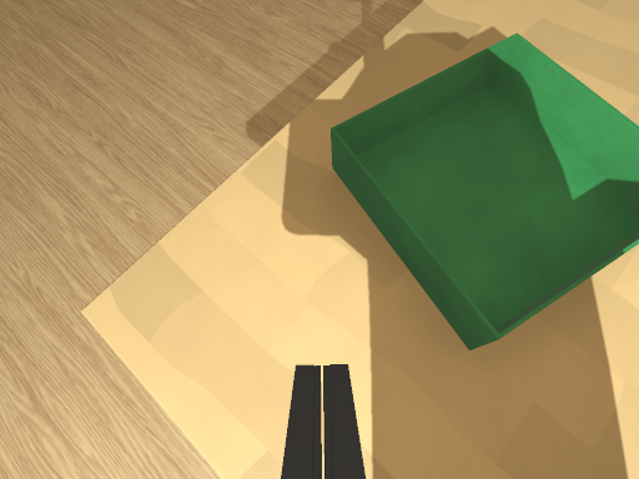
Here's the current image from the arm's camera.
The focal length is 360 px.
How far does the camera sit from the spot at pixel (184, 149)?
Answer: 1162 mm
Work out how far the tray at pixel (496, 185) is from the camera's viewpoint.
Answer: 283 mm
What's the distance from my viewpoint to the spot at pixel (231, 3)?
Answer: 1456 mm
farther from camera: the spot at pixel (100, 392) than the spot at pixel (25, 177)? Reply YES or NO.
Answer: NO
Estimate the camera's range to the spot at pixel (539, 67).
Answer: 282 mm
Checking: how far is the spot at pixel (172, 132) from my camera right now?
Answer: 1193 mm
Guess how far the spot at pixel (598, 164) is from the lens.
Answer: 279 mm
